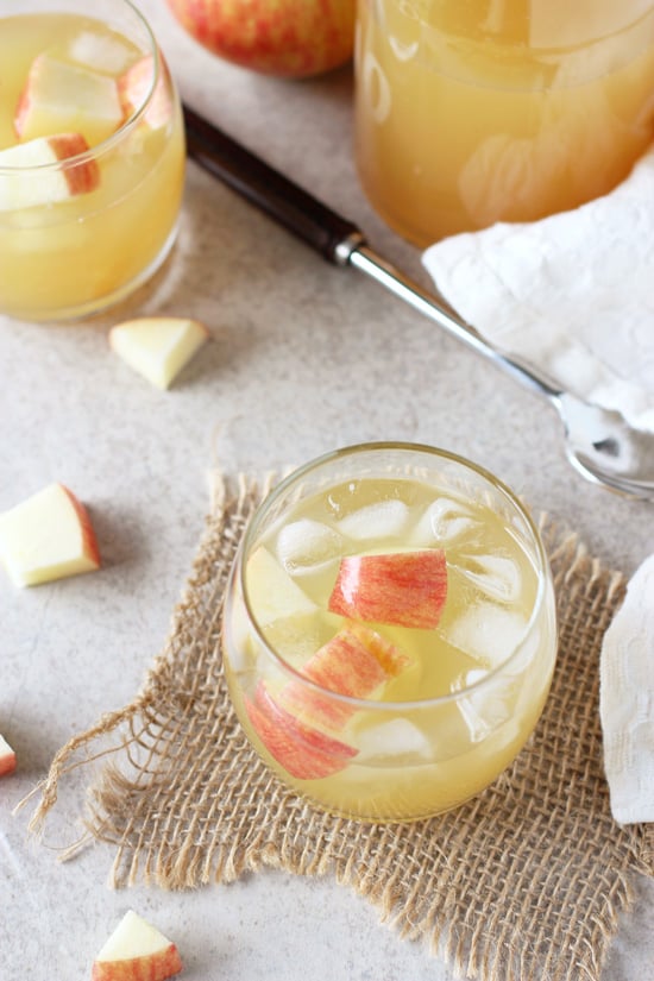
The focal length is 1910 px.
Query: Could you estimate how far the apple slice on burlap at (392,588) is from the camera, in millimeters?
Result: 496
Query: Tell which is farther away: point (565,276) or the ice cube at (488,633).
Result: point (565,276)
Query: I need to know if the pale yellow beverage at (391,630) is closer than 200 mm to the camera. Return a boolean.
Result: False
